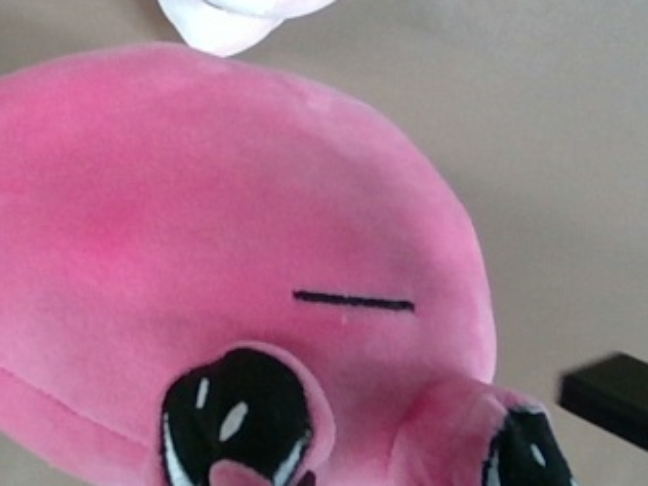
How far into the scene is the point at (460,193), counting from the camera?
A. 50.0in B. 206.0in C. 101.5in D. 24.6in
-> D
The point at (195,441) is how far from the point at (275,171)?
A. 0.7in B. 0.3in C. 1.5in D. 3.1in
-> D
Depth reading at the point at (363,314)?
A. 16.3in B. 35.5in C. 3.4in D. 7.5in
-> D
